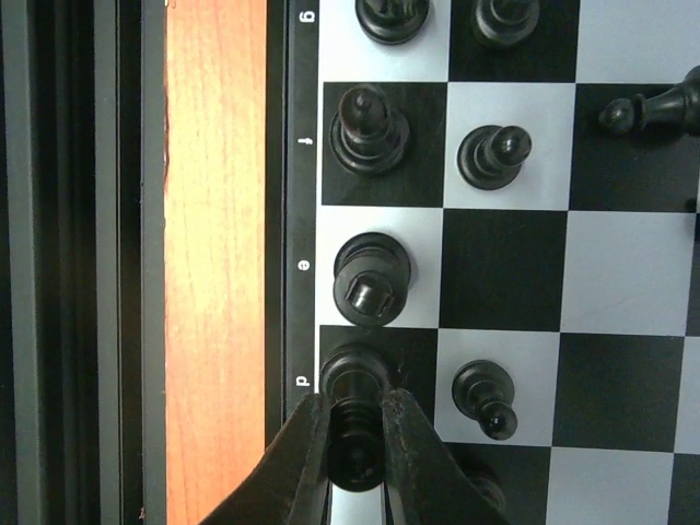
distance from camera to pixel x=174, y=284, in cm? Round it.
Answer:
13 centimetres
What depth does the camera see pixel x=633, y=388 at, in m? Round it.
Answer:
0.11 metres
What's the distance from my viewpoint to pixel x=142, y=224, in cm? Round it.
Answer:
15 centimetres
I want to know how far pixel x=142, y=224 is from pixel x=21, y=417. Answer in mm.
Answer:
75 millimetres
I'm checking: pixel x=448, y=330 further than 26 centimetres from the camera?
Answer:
no
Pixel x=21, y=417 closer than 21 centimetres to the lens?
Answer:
yes
